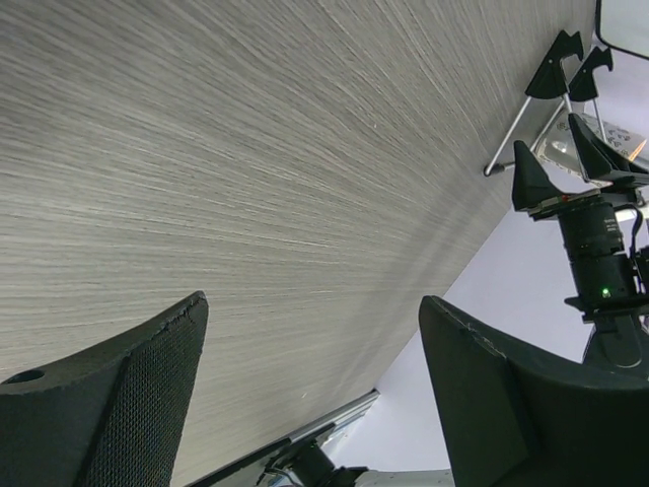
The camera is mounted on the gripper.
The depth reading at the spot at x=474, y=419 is 10 cm.
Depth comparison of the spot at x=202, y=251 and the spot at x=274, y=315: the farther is the spot at x=274, y=315.
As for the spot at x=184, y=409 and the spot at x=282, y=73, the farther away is the spot at x=282, y=73.
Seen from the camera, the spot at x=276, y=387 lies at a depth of 47 cm.
